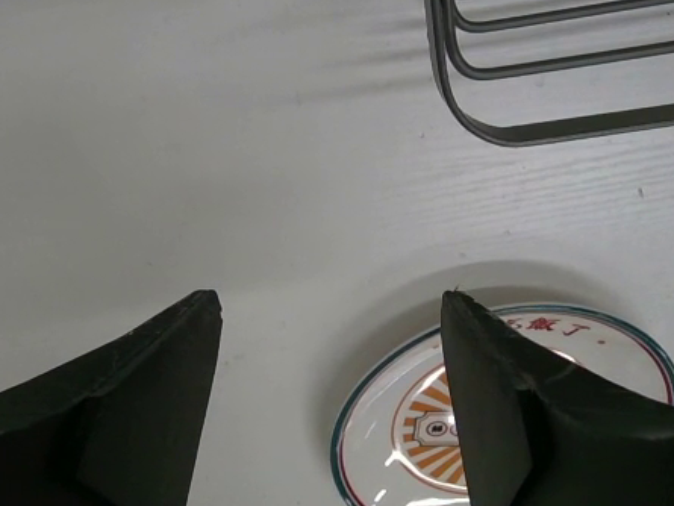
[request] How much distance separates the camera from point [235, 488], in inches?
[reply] 14.9 inches.
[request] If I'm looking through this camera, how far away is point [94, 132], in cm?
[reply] 25.3 centimetres.
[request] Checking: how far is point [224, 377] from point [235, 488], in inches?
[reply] 3.7 inches.
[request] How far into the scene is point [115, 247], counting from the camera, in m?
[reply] 0.283 metres.
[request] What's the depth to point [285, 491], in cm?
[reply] 38.1 centimetres.
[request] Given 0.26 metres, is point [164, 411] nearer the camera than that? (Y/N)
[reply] Y.
